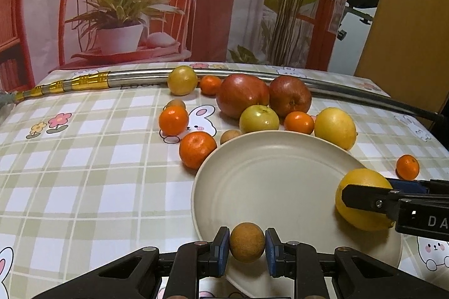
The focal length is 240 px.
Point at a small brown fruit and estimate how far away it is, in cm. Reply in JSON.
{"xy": [247, 242], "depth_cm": 13.8}
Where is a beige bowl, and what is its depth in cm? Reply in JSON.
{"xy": [277, 179], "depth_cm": 23.7}
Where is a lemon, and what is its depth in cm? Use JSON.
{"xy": [334, 126], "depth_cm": 26.2}
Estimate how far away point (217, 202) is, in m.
0.203
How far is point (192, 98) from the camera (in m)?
0.342
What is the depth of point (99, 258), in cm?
15.3
